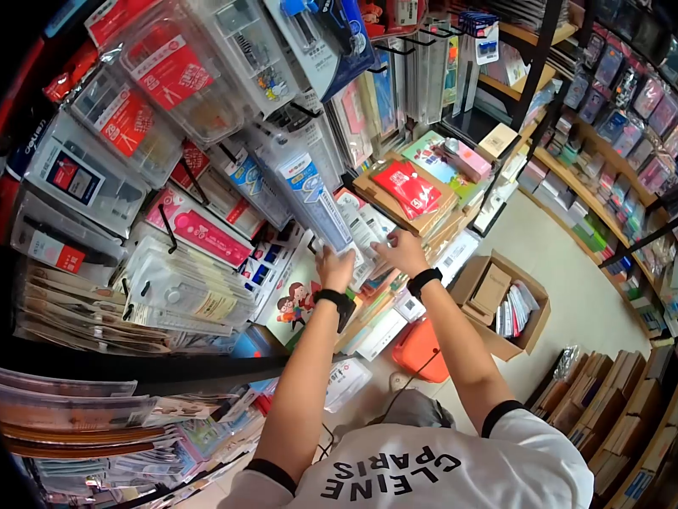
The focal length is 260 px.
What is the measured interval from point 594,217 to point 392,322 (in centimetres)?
147.5

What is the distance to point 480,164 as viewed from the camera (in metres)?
0.55

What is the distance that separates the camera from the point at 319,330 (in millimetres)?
385

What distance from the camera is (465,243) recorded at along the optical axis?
1225 millimetres

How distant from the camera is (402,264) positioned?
1.453ft

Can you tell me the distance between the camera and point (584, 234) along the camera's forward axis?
1.09 meters

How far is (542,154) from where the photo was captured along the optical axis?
3.536ft

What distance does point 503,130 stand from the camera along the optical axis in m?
0.57

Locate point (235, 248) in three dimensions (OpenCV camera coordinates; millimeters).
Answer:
(-164, -11, 388)

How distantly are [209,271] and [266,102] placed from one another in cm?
23.5

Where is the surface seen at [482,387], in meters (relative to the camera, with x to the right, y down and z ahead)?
(0.204, 0.192, 0.298)

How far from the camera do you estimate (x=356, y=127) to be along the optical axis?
0.40 meters

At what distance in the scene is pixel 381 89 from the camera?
38.8 centimetres

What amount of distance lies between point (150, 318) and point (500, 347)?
128.3 centimetres

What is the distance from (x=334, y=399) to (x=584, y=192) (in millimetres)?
1781

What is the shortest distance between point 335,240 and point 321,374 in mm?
207

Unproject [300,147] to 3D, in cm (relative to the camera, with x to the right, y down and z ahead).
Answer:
(-4.3, -11.4, 26.0)

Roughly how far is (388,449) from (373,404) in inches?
43.12
